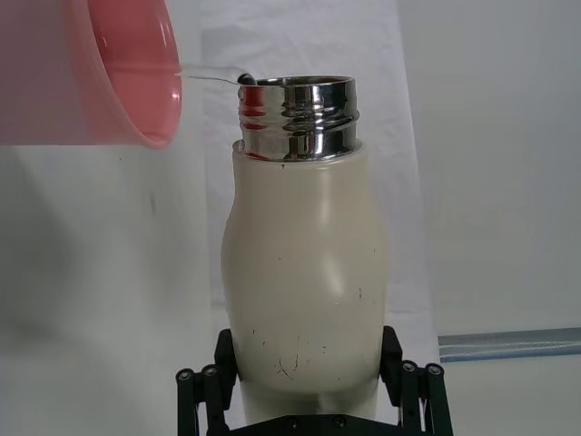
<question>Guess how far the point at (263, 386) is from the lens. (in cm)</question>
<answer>14.8cm or so.</answer>
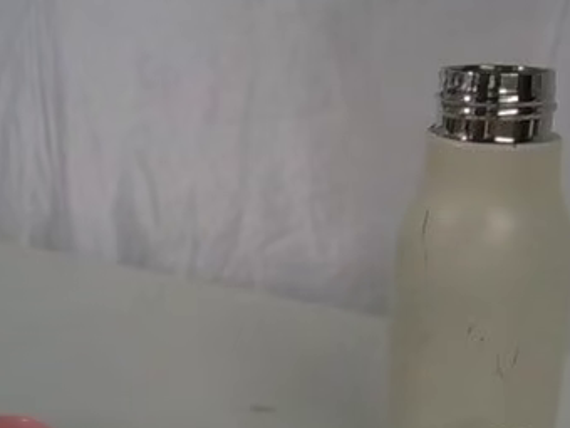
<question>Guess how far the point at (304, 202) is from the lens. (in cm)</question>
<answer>64.1cm or so.</answer>
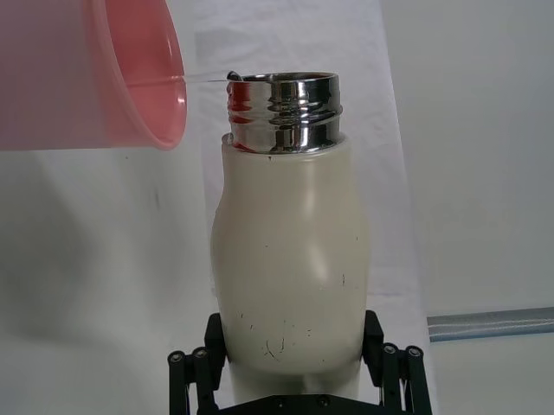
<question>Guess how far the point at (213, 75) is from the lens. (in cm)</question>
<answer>57.1cm or so.</answer>
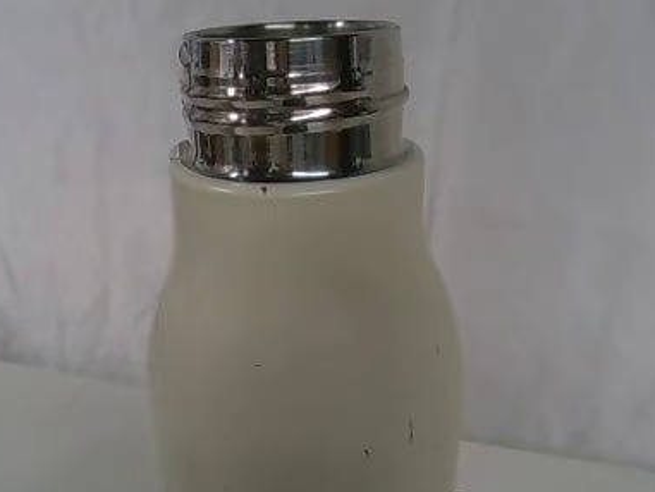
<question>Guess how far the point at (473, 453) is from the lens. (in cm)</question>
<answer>43.5cm or so.</answer>
